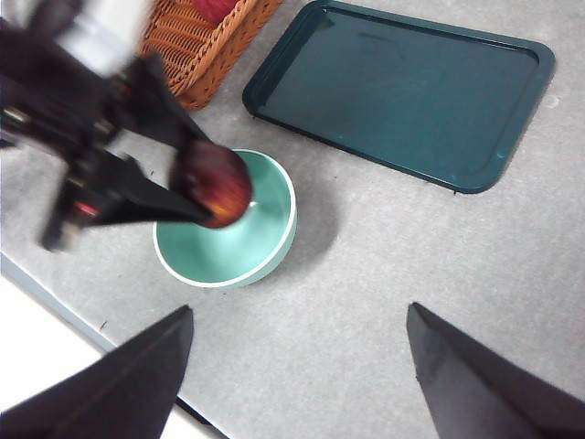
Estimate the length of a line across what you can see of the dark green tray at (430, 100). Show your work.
Actual span ≈ 26.7 cm
Edges: (281, 39), (524, 126)
Span in the image = sqrt((524 - 281)^2 + (126 - 39)^2) = 258 px
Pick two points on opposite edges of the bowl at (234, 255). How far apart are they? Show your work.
Actual span ≈ 11.1 cm
Edges: (179, 279), (288, 177)
Span in the image = sqrt((288 - 179)^2 + (279 - 177)^2) = 149 px
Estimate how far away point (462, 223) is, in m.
0.331
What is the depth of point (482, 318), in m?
0.299
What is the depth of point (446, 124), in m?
0.367
